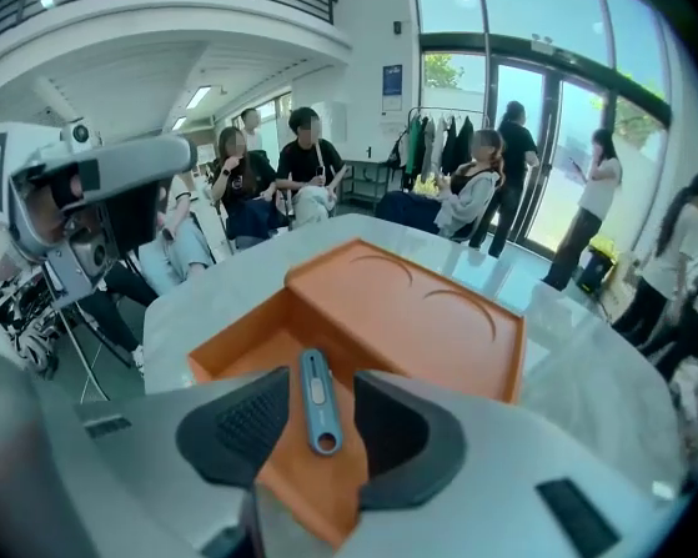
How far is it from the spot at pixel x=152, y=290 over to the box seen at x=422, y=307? 134.7 cm
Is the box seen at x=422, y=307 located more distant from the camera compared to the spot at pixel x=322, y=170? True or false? false
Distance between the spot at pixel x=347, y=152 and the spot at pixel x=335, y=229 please 304.0 cm
